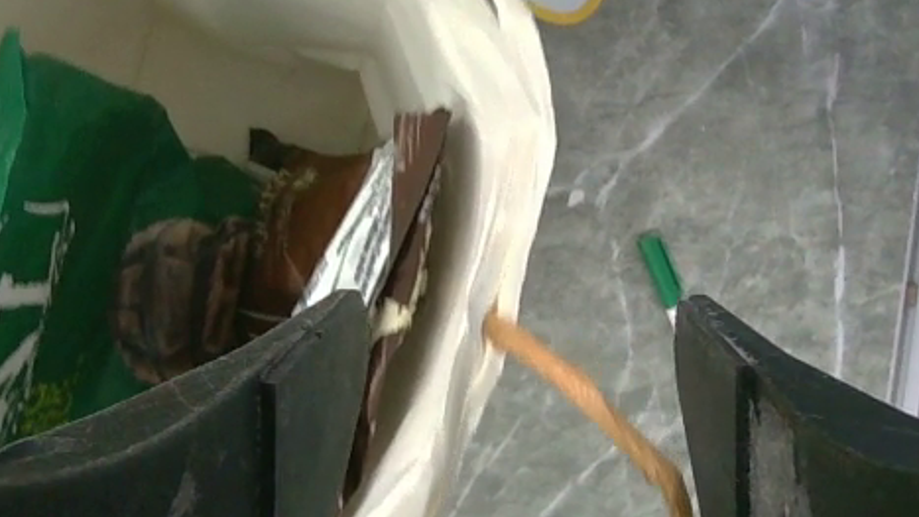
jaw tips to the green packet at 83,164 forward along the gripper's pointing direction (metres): 0.082
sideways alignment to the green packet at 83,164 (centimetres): left 14.3
